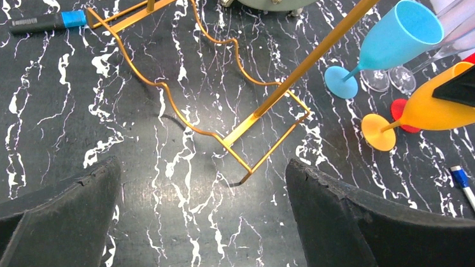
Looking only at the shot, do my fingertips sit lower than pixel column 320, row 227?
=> No.
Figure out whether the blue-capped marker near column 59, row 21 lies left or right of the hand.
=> Left for the blue-capped marker near column 59, row 21.
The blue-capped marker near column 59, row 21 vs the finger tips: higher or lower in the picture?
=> The blue-capped marker near column 59, row 21 is higher in the picture.
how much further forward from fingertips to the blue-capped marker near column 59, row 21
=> 312 millimeters.
